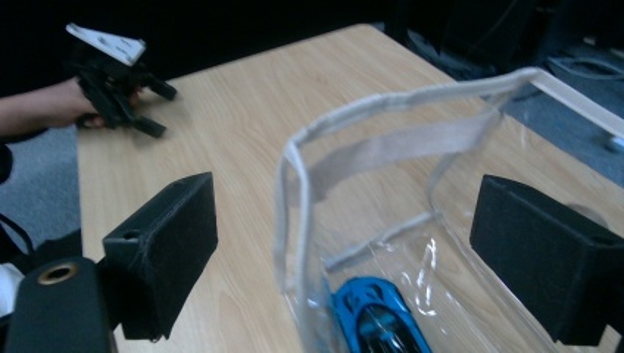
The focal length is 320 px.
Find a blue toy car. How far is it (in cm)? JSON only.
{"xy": [377, 322], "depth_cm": 27.7}
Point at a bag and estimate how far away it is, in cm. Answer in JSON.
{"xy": [380, 208], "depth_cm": 38.8}
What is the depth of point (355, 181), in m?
0.417
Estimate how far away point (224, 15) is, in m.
0.668
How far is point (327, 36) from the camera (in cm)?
67.8
